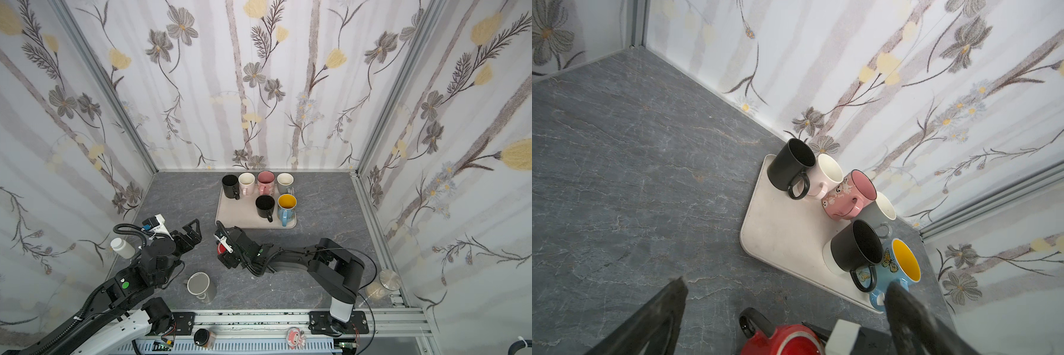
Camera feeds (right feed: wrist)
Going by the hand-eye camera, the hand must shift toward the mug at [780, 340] down.
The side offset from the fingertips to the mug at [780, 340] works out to 0.4 cm left.
